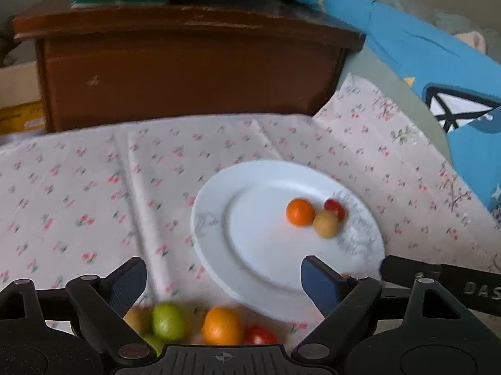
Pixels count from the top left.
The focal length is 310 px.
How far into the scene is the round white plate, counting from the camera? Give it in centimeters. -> 26.5 cm
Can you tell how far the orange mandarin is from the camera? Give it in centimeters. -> 30.1 cm
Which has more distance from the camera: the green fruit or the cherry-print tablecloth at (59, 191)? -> The cherry-print tablecloth
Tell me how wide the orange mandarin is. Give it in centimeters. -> 3.1 cm
